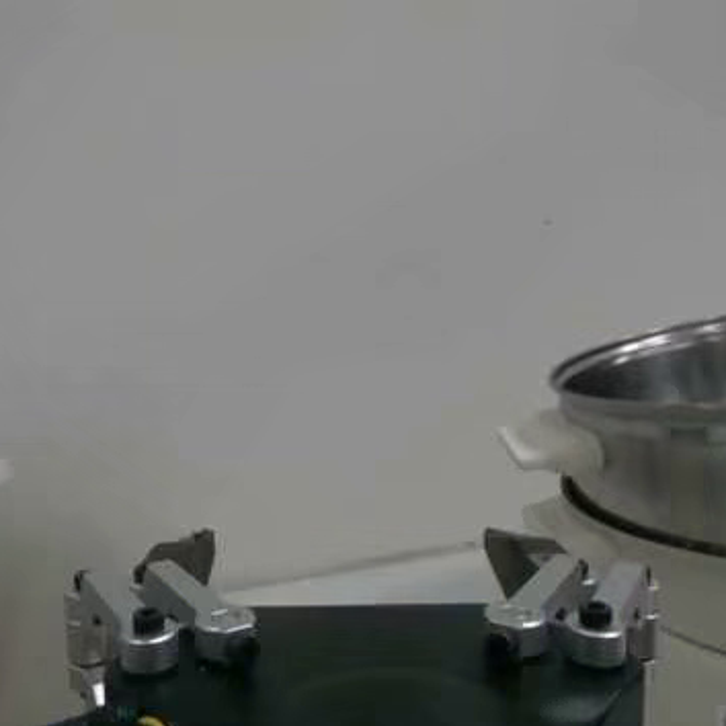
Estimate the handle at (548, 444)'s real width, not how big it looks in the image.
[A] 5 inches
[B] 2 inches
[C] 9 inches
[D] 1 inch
[B] 2 inches

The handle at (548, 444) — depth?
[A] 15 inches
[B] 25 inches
[A] 15 inches

